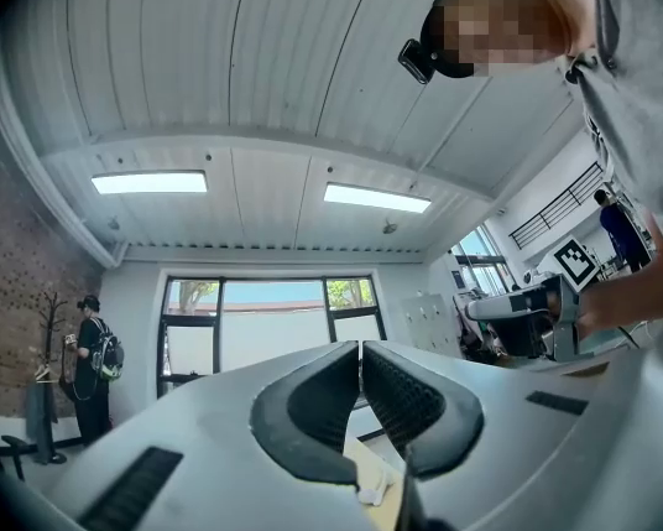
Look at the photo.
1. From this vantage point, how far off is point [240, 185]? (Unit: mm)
Around 1807mm
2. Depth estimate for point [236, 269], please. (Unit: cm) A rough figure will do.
Around 279cm
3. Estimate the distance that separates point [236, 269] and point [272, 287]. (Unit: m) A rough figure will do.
Around 0.69m
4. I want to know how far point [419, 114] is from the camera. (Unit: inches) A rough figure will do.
Around 49in
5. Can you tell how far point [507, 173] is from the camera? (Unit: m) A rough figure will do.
Around 1.81m
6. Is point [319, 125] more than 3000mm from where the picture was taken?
No
